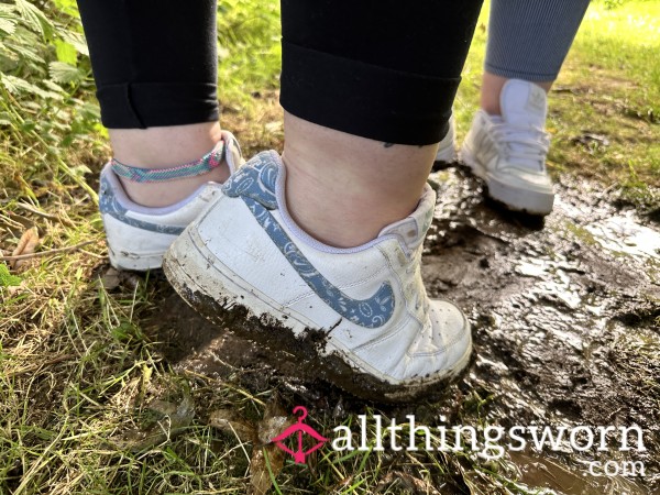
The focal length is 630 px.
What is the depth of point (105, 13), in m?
0.474
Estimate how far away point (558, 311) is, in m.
0.624
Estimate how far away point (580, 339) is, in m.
0.593
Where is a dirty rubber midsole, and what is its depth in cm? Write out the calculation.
Location: (286, 337)
Endpoints: (163, 268), (440, 392)
Apparent size = √((440 − 163)² + (392 − 268)²) = 303 px
Actual size ≈ 24.0 cm
Distance from the camera = focal length × actual size ÷ apparent size = 630 × 24.0 ÷ 303 = 49.9 cm
